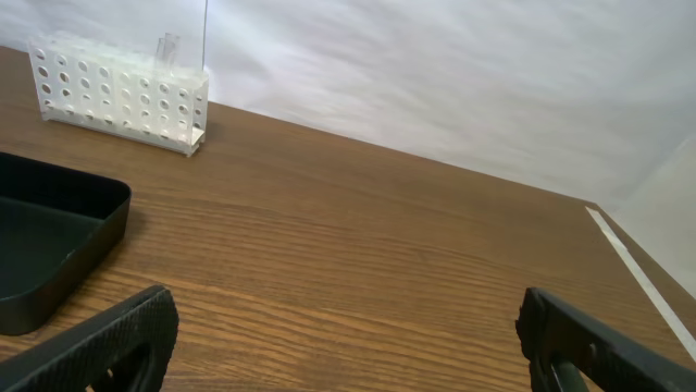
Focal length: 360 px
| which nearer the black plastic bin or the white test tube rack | black plastic bin |
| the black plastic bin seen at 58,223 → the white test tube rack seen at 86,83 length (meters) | 0.194 |
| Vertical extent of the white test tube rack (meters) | 0.097 |
